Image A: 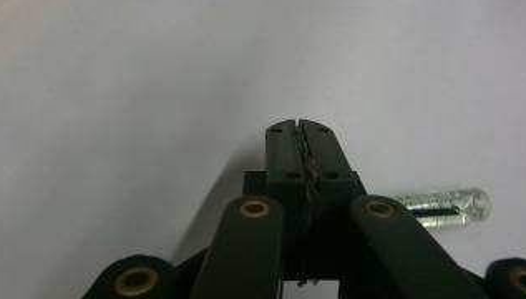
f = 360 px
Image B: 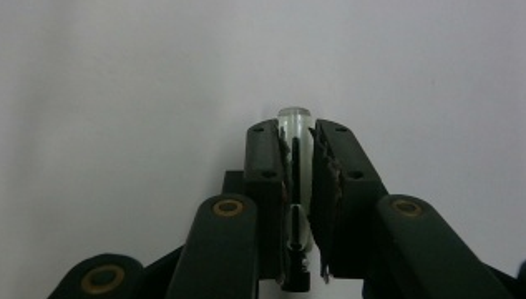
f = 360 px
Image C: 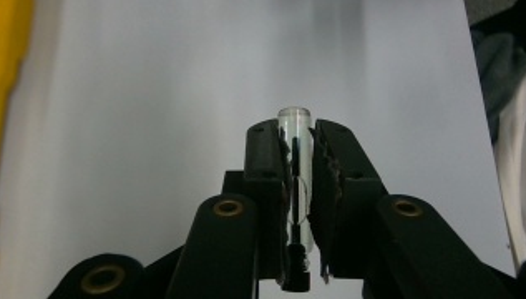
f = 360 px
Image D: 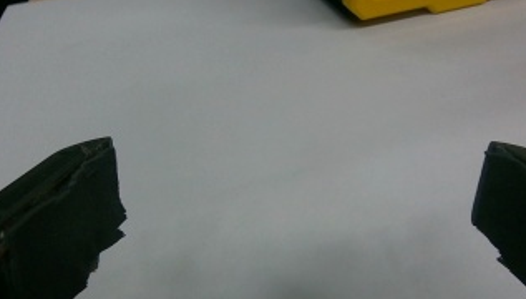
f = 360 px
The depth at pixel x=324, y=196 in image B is 8.2 cm.
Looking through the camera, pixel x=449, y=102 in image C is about 26.2 cm away.
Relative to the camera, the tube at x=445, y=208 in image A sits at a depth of 11.2 cm.
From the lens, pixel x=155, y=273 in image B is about 6.3 cm away.
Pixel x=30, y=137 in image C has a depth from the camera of 25.3 cm.
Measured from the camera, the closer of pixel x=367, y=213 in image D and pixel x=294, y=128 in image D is pixel x=367, y=213 in image D.
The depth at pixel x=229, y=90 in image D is 23.2 cm.
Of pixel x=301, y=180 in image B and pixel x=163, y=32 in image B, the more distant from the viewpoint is pixel x=163, y=32 in image B.
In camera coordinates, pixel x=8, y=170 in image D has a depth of 19.2 cm.
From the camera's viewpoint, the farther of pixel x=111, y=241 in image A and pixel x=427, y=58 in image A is pixel x=427, y=58 in image A.
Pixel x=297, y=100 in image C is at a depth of 26.1 cm.
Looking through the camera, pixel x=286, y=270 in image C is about 8.7 cm away.
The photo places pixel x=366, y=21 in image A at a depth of 14.3 cm.
